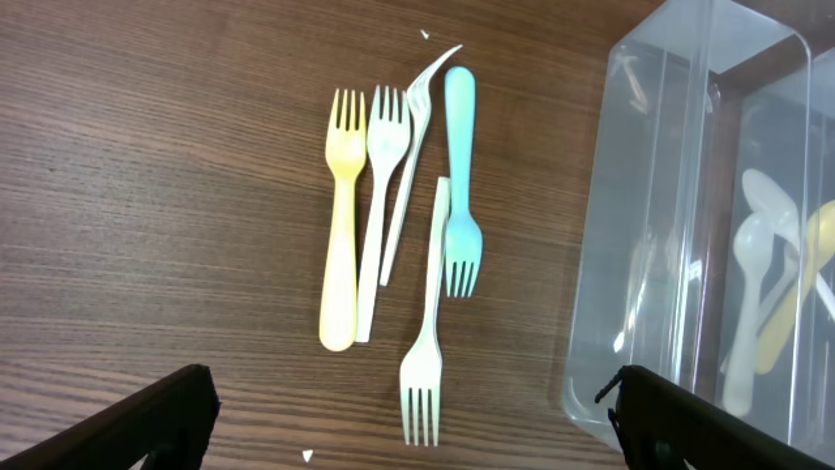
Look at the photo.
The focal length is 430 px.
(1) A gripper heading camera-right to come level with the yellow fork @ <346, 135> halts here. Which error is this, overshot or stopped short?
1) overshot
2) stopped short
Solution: 1)
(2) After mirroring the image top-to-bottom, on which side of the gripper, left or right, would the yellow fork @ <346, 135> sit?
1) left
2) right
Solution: 1)
